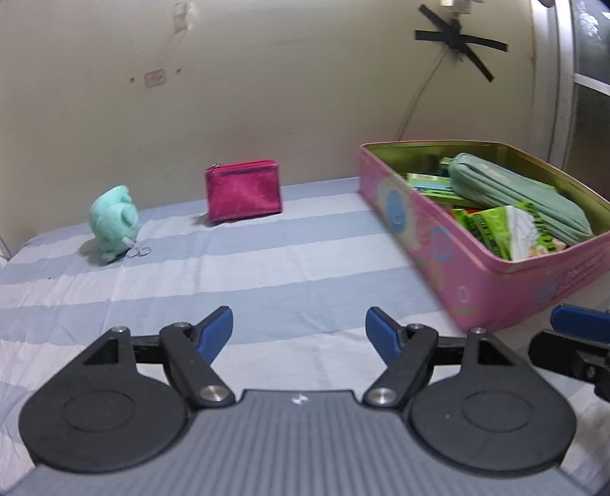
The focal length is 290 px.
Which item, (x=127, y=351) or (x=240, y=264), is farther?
(x=240, y=264)

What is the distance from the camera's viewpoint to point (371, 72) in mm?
383

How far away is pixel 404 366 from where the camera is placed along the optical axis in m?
0.072

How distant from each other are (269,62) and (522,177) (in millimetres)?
403

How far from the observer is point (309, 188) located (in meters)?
0.449

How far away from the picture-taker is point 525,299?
6.52 inches

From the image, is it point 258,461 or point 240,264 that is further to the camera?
point 240,264

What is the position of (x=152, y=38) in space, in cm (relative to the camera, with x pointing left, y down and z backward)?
(21.8, -30.9, -30.0)

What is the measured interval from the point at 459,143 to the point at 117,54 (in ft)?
1.904

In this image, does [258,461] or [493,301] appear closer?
[258,461]

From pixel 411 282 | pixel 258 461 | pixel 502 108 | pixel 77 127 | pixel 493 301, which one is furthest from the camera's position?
pixel 502 108

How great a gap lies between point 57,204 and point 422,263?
0.620m

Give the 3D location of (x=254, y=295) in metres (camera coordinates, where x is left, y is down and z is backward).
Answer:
(0.039, 0.045, -0.254)

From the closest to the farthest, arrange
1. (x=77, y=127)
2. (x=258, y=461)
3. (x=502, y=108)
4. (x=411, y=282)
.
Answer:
1. (x=258, y=461)
2. (x=411, y=282)
3. (x=77, y=127)
4. (x=502, y=108)

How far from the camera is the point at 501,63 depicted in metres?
0.372

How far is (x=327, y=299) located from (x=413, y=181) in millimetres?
224

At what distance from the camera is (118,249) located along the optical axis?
31.7cm

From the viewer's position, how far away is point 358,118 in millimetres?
425

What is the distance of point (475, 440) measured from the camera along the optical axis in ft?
0.131

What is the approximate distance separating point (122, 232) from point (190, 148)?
0.178m

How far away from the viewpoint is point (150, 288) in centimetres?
27.1

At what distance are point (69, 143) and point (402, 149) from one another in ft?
1.860

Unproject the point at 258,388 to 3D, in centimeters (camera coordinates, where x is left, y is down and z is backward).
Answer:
(2.7, 9.8, -17.7)
